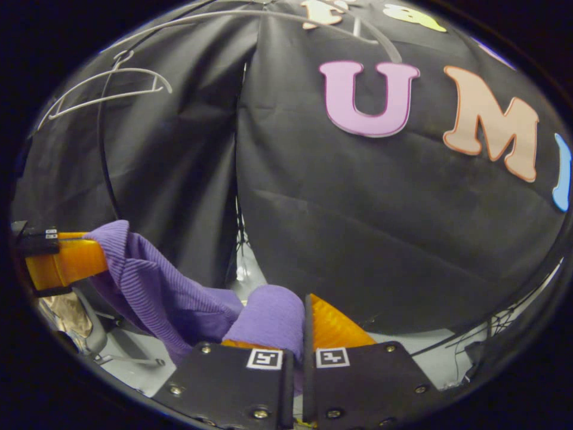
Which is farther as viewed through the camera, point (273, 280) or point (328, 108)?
point (273, 280)

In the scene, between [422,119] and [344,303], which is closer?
[422,119]

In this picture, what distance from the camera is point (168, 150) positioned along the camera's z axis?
54.7cm

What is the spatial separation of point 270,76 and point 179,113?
14.38 inches

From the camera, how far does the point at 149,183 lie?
1.905ft

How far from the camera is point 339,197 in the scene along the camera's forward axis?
611 mm

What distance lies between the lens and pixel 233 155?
2.538 ft

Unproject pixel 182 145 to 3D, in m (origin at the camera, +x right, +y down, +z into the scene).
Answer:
(-0.382, -0.288, 0.580)

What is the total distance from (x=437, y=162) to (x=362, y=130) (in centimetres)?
24.4

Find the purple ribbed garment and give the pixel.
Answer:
(154, 286)

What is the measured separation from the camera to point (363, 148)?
503 mm

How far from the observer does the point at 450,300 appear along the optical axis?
18.14 inches

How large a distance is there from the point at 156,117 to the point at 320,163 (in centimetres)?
61.1

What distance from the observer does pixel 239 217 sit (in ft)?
3.175

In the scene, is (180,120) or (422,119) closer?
(422,119)

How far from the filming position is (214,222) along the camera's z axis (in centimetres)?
80.8

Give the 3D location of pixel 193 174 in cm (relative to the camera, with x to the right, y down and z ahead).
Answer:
(-37.1, -18.1, 67.5)

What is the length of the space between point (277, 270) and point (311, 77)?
0.990 metres
